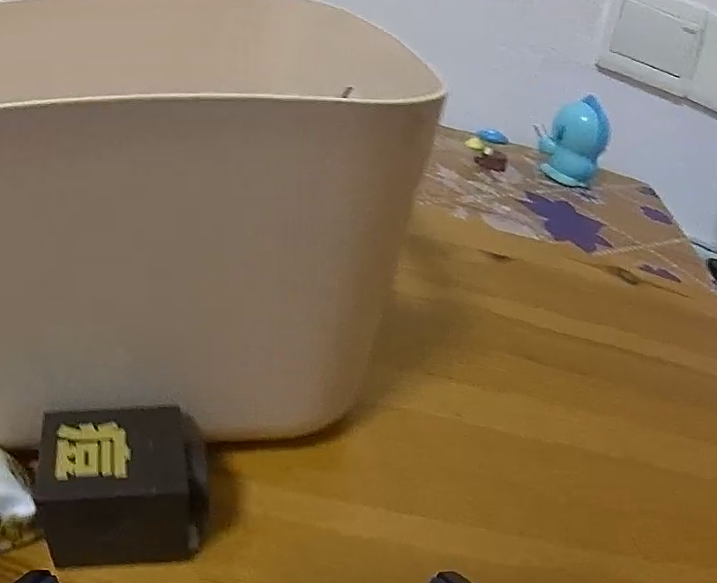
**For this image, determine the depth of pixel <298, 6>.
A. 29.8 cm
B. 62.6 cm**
A

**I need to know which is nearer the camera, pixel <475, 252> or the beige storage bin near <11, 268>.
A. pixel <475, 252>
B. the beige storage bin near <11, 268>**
B

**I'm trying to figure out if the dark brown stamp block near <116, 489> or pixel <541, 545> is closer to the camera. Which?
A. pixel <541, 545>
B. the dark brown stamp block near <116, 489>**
B

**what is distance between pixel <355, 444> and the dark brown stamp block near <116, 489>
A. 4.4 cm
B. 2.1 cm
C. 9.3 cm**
C

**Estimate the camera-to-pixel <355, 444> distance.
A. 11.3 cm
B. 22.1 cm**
B

